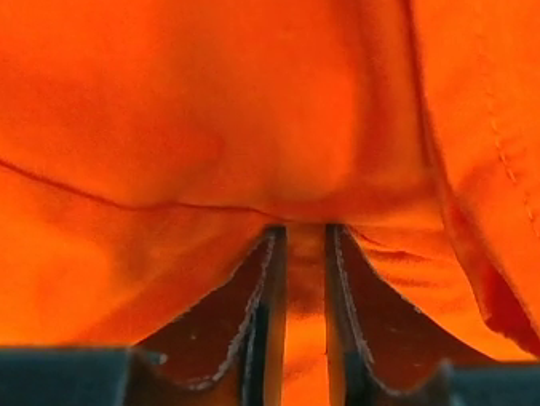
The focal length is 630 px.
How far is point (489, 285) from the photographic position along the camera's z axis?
148 millimetres

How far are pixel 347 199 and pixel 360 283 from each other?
0.043m

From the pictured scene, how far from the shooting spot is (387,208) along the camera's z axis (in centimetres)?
14.6

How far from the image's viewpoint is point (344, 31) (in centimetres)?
13.0

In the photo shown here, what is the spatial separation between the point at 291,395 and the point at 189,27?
9.6cm

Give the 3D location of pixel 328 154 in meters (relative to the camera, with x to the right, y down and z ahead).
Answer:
(0.013, -0.011, 0.138)

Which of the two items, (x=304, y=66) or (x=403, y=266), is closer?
(x=304, y=66)

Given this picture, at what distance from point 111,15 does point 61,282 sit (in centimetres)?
6.3

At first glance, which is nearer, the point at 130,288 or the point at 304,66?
the point at 304,66

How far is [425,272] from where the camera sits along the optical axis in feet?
0.517

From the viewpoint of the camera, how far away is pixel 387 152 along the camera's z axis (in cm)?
14.0

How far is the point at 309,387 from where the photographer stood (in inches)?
6.48

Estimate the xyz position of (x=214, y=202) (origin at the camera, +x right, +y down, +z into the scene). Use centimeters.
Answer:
(-1.2, 0.0, 14.2)

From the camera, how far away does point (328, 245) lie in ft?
0.437

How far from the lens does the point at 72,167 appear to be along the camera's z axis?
134 millimetres

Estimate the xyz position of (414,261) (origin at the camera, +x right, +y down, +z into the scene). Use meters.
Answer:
(0.036, 0.015, 0.157)

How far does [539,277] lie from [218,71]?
0.087 metres

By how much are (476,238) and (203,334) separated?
82 millimetres

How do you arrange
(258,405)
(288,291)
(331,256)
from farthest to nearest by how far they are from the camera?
(288,291)
(331,256)
(258,405)

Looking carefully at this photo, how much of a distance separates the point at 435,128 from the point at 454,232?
27 mm

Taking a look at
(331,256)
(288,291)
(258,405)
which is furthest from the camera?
(288,291)

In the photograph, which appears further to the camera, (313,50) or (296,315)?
(296,315)

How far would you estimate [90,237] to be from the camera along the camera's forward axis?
144 mm
